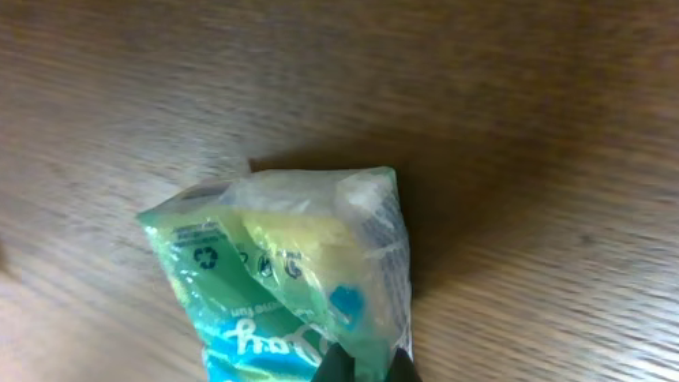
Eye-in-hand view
From this vantage point, how far off is the surface at x=78, y=14, in cm? 12.3
Depth reading at the surface at x=434, y=232, in cm? 9.3
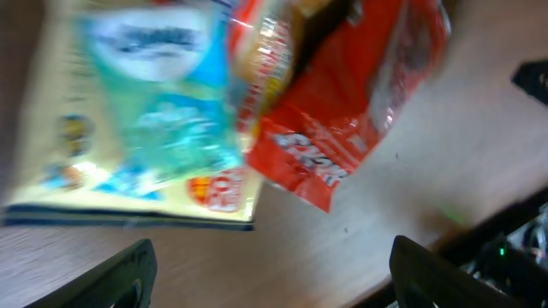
From this vantage point, how far off is the surface at x=333, y=37, in cm? 15.7
Depth reading at the surface at x=508, y=18, in cm? 24.2
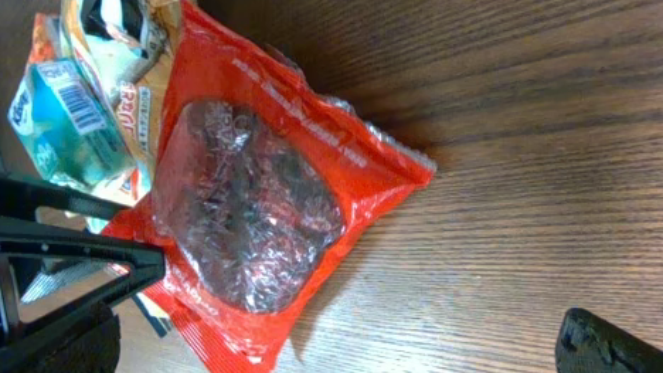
From this vantage point, how far off is the surface at x=595, y=71, in cm? 11.8
Depth reading at the surface at x=288, y=297, in cm? 18.7
